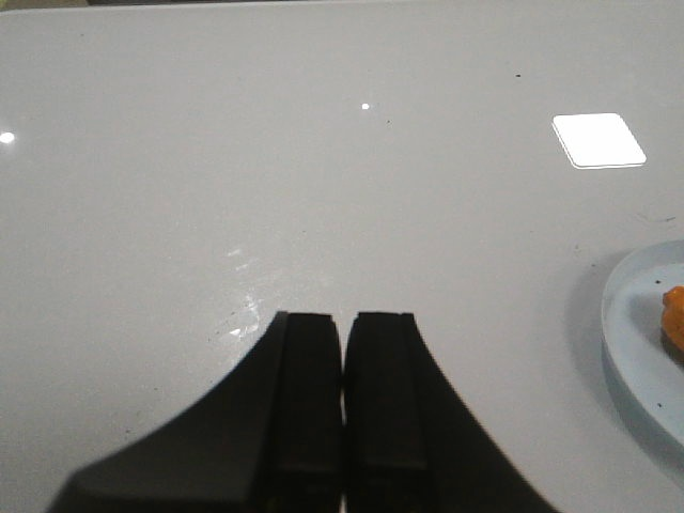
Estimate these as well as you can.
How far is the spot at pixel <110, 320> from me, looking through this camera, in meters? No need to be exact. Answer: Depth: 0.37 meters.
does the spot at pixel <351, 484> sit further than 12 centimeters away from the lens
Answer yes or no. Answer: no
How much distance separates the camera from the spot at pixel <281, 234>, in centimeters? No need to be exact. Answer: Depth: 43 centimeters.
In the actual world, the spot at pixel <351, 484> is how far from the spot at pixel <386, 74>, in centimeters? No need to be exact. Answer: roughly 55 centimeters
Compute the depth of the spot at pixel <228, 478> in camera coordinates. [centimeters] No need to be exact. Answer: About 6 centimeters from the camera.
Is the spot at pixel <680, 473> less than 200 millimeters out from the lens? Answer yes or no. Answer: no
